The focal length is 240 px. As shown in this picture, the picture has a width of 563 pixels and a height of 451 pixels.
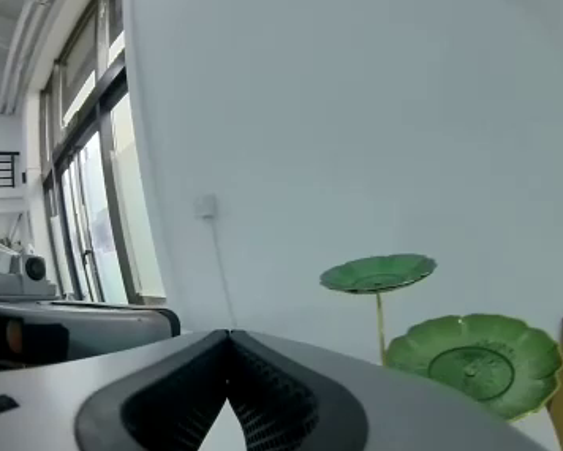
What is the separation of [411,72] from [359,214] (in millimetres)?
412

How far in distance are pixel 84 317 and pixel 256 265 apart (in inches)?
29.58

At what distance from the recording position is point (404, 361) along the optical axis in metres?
0.266

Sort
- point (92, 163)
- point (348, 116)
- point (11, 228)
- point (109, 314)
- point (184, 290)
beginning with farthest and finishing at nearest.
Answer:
point (11, 228) > point (92, 163) > point (184, 290) > point (348, 116) > point (109, 314)

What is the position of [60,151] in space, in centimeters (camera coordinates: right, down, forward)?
(-277.1, -96.5, 215.4)

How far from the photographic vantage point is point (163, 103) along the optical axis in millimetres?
936

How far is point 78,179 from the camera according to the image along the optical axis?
206.4cm

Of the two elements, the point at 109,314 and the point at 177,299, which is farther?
the point at 177,299

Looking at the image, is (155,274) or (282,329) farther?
(155,274)

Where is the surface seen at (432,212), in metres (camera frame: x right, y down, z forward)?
(0.391, -0.030, 0.588)

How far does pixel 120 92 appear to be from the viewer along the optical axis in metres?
1.603

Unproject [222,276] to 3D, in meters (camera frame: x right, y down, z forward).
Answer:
(-0.228, 0.200, 0.901)

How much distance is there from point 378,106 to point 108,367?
0.734 meters

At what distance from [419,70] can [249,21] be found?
0.611 metres

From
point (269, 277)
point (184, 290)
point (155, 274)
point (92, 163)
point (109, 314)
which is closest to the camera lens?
point (109, 314)

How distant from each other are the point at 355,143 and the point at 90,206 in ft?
8.559

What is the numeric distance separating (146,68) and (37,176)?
3942 mm

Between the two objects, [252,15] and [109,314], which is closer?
[109,314]

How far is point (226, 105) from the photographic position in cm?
79.8

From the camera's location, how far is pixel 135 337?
0.094 m

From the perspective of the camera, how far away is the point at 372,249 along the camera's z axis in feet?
2.177

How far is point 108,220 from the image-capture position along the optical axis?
1841mm

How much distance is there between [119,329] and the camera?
0.091 meters
